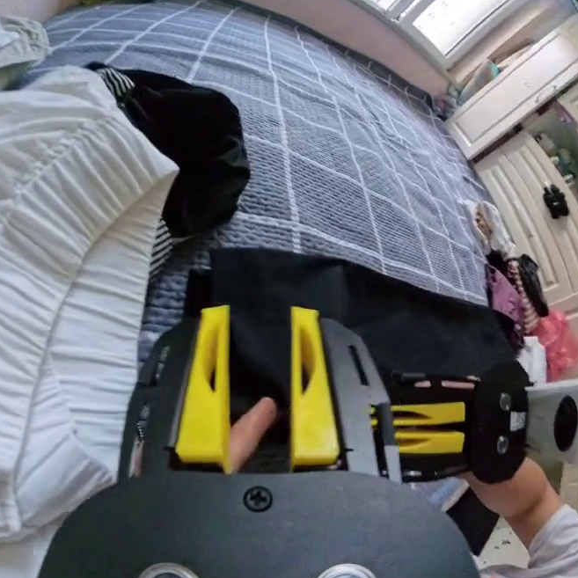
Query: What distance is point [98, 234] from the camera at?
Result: The camera is 11.9 centimeters from point [98, 234].
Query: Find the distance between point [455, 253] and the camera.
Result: That's 65.9 centimeters.
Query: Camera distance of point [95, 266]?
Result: Somewhere near 12.0 centimeters.
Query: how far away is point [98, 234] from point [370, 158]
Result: The distance is about 62.7 centimeters.
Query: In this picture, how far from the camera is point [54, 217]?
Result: About 9.2 centimeters.
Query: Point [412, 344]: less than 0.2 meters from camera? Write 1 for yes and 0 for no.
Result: 0
